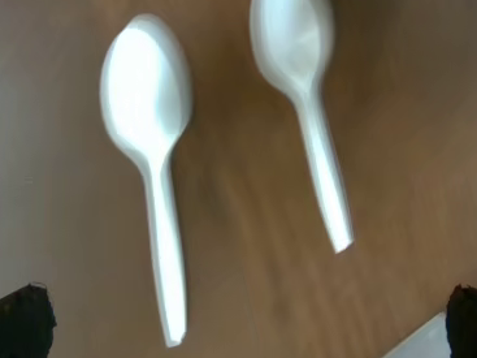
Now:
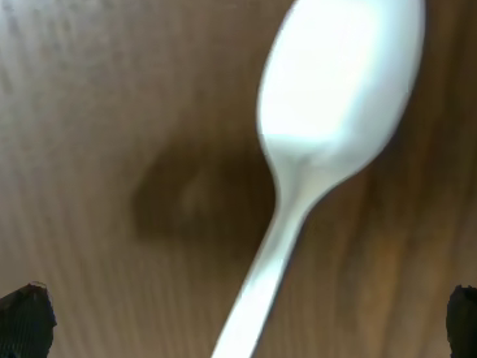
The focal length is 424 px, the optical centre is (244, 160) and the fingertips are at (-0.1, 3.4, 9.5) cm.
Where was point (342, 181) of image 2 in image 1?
[175, 142]
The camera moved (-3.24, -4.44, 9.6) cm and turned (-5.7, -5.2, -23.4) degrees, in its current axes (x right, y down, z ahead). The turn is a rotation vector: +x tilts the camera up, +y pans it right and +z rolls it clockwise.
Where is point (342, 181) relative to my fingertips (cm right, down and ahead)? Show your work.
Match in image 1: (175, 142)
Lens distortion: small
With the camera's turn undone = (175, 142) rotated by (5.7, 5.2, 23.4) degrees = (234, 83)
Parallax in x = 234 − 342 = -108 px
Pixels from centre = 234 − 244 = -10 px
Depth = (focal length × move right − pixels from centre × move ahead) ÷ parallax = (424 × (-3.24) − (-10) × 9.6) ÷ (-108) = (-1373.76 − (-96)) ÷ (-108) = -1277.76 ÷ (-108) = 11.8 cm
Right of the camera = (x − centre x) × depth ÷ focal length = (342 − 244) × 11.8 ÷ 424 = 2.7 cm
Down from the camera = (y − centre y) × depth ÷ focal length = (181 − 160) × 11.8 ÷ 424 = 0.6 cm
Offset = (right, down, depth) − fingertips = (2.7, 0.6, 11.8) − (-0.1, 3.4, 9.5) = (2.8, -2.8, 2.3) cm
Would the fingertips close on that exact spot? no
